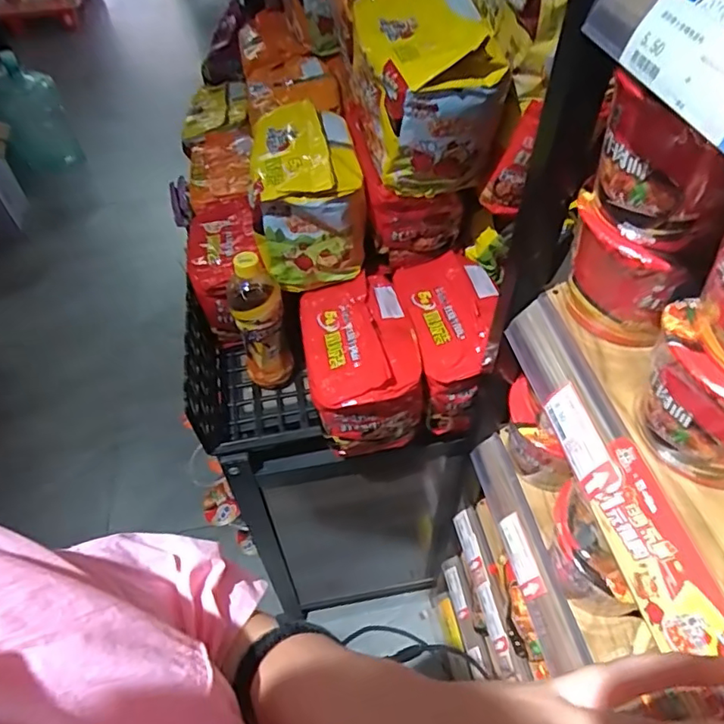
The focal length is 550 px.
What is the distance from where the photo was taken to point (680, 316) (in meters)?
0.364

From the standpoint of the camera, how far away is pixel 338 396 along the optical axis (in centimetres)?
64.2

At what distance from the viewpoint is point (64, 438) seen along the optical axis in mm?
1760

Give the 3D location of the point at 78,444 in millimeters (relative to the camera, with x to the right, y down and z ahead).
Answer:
(-904, 262, 1756)

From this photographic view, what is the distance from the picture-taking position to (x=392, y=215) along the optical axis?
688 mm

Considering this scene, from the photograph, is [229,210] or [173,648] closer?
[173,648]

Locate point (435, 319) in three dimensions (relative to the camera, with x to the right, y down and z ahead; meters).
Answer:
(0.094, -0.055, 0.706)

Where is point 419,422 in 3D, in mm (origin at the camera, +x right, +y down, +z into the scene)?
(76, 81, 730)

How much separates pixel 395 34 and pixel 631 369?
42.1 cm

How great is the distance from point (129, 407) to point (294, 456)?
1.217 metres

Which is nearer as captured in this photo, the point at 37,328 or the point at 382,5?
the point at 382,5

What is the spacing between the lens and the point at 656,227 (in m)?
0.392

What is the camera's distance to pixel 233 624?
1.097 feet

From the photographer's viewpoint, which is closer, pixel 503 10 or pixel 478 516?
pixel 503 10

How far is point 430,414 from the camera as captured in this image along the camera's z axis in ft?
2.360

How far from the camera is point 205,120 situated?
3.484 ft

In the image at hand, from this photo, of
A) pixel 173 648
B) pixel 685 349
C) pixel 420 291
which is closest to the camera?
pixel 173 648

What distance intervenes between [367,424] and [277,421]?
0.160 m

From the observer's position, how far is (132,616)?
0.243 m

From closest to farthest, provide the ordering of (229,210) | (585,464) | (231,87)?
(585,464) → (229,210) → (231,87)

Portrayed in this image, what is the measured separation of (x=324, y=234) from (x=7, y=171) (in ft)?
7.387

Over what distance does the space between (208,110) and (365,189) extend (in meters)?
0.556

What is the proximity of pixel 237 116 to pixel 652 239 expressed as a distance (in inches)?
33.26
